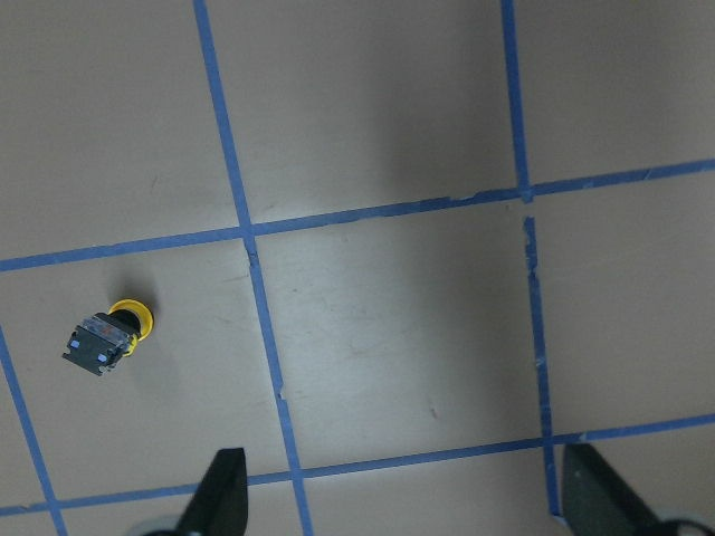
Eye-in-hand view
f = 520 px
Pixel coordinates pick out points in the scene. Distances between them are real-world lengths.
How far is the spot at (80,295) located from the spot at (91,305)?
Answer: 1.2 cm
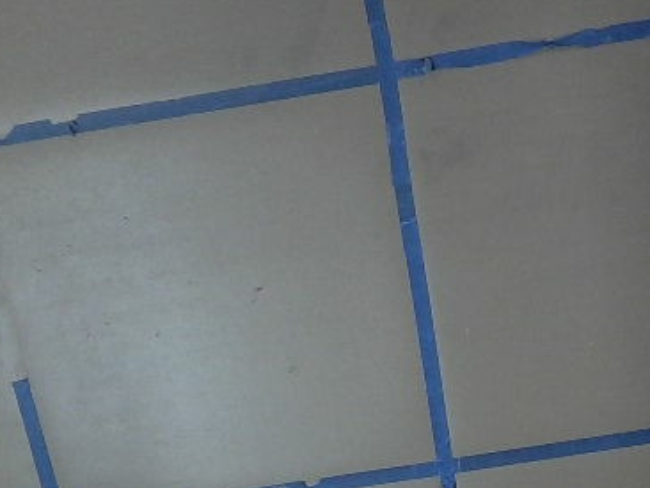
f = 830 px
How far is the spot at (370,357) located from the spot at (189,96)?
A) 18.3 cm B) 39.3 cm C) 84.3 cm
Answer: A
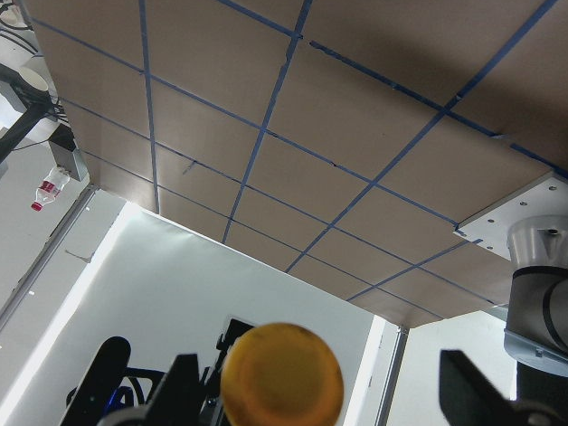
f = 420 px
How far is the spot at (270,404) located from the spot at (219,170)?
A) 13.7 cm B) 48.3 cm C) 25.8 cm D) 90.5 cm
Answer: D
